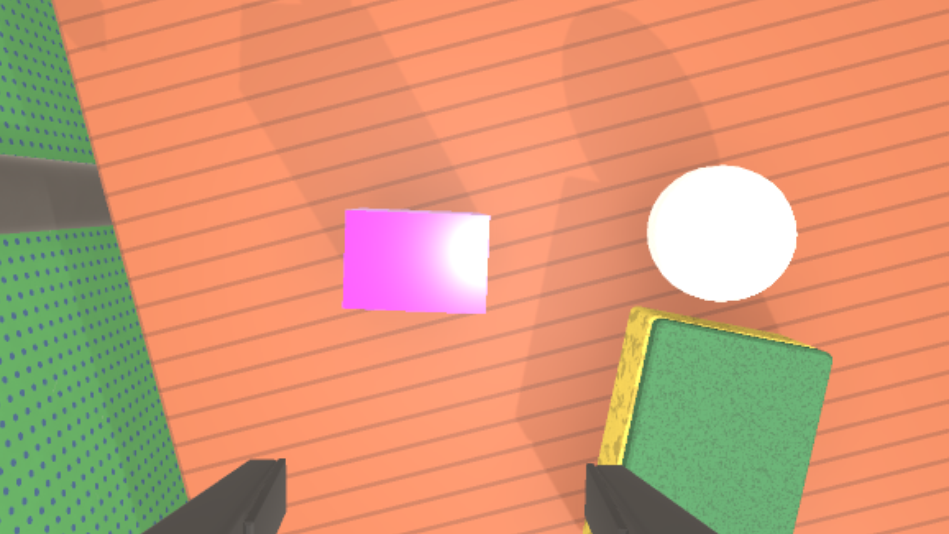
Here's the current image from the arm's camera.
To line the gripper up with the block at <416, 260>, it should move 1 cm left and 5 cm up.
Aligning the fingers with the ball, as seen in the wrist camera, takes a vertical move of 6 cm up.
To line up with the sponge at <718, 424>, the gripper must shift right.
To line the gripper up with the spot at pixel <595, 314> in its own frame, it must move 2 cm up.
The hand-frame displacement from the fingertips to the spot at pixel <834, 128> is 14 cm right, 9 cm up and 8 cm forward.
